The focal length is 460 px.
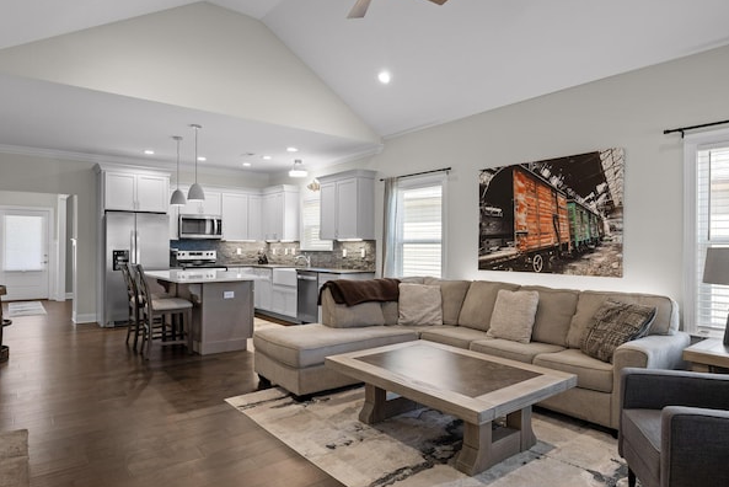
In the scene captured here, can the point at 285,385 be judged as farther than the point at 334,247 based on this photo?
No

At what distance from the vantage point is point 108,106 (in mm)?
4881

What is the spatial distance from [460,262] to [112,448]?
3.93m

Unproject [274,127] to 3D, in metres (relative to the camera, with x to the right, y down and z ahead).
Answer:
(-1.10, -1.43, 5.72)

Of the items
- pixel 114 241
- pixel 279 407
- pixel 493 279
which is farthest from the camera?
pixel 114 241

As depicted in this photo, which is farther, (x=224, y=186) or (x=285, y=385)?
(x=224, y=186)

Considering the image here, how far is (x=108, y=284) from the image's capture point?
704 cm

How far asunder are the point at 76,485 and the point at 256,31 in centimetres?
479

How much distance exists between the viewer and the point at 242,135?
20.2ft

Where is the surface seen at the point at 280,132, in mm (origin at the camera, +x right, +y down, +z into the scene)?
(-1071, -1424, 5954)

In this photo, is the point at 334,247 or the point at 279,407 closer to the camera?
the point at 279,407

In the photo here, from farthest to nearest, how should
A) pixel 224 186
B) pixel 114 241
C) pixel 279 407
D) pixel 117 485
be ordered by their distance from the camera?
pixel 224 186
pixel 114 241
pixel 279 407
pixel 117 485

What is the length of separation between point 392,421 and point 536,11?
3.52 meters

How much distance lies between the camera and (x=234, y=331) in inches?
221

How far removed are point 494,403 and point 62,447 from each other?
269cm

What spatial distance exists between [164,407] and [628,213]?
166 inches

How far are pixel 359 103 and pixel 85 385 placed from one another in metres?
4.41

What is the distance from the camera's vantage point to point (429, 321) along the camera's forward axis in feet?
15.9

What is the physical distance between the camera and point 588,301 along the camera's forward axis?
3928 millimetres

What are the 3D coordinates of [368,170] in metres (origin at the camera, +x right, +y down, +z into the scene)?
(0.05, -1.07, 6.81)

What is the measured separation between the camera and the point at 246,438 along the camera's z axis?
309cm

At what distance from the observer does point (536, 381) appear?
2.80 m

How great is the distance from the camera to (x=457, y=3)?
4168mm
